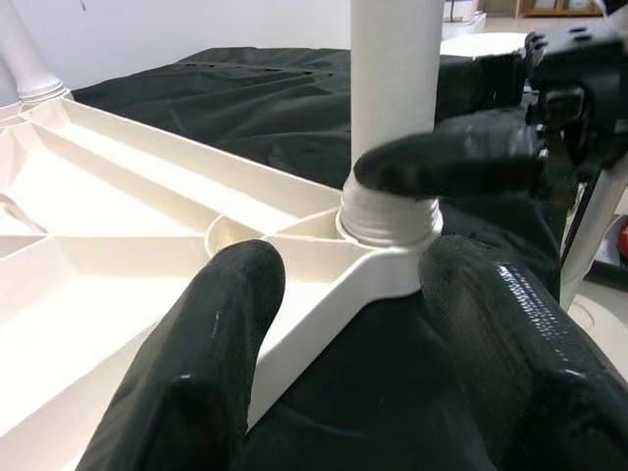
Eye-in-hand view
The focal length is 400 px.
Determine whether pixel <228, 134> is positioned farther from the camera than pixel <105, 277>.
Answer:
Yes
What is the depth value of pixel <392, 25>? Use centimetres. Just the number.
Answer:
13.4
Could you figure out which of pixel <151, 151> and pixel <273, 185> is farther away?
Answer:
pixel <151, 151>
